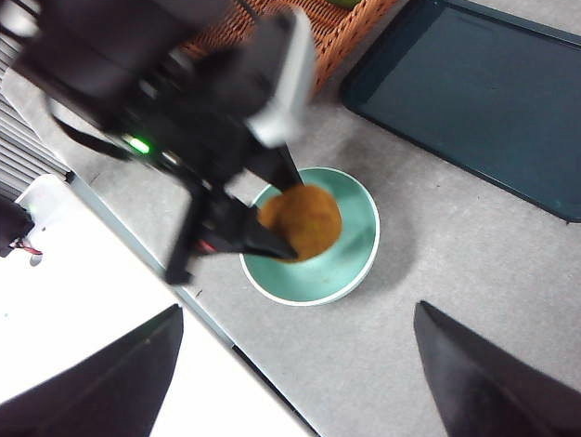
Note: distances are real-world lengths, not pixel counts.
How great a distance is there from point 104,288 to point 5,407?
407 millimetres

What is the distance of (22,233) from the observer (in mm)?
507

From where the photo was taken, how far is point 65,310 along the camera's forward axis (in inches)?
17.98

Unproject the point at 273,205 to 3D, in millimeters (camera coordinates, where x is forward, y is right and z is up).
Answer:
(301, -12, 10)

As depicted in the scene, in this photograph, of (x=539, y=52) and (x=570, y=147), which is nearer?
(x=570, y=147)

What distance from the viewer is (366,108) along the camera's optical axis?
1.390 feet

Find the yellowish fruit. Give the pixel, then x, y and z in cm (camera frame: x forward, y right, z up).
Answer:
(299, 221), at (29.0, 0.6, -0.2)

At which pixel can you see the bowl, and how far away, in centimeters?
(353, 258), 36.4 centimeters

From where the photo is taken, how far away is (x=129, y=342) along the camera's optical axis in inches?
3.83

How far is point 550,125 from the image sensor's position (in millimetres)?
357

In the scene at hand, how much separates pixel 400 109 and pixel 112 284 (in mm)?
348

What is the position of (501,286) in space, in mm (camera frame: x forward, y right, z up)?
(327, 166, -54)

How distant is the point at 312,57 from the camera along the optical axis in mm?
198

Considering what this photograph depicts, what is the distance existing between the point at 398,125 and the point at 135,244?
1.003ft

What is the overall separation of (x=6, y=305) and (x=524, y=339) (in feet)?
1.737

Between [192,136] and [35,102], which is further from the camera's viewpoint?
[35,102]

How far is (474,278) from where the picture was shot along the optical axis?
0.336 meters

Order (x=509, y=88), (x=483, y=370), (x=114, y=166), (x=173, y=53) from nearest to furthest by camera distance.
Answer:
(x=483, y=370)
(x=173, y=53)
(x=509, y=88)
(x=114, y=166)

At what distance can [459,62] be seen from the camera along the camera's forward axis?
1.345 ft
